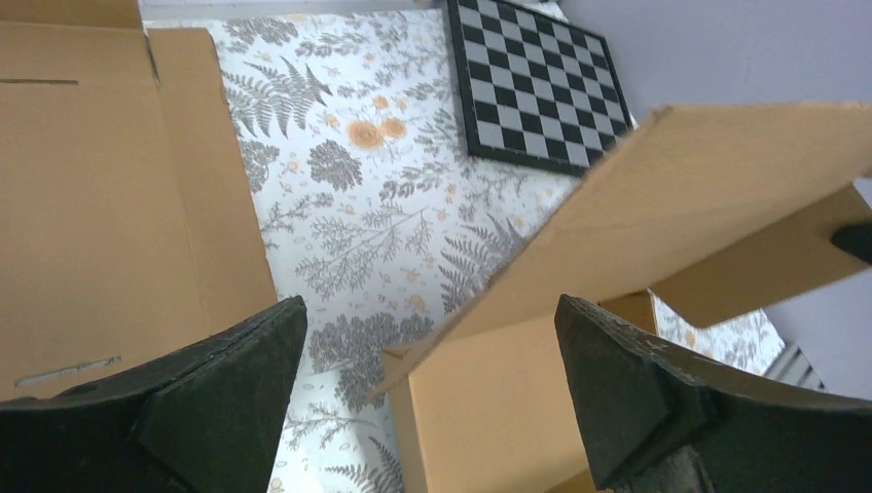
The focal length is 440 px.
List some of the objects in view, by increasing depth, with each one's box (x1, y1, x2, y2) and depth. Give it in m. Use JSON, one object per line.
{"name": "open cardboard box", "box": [374, 103, 872, 493], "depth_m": 0.242}
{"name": "flattened cardboard box", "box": [0, 0, 277, 400], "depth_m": 0.363}
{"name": "black and white checkerboard", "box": [447, 0, 630, 176], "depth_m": 0.644}

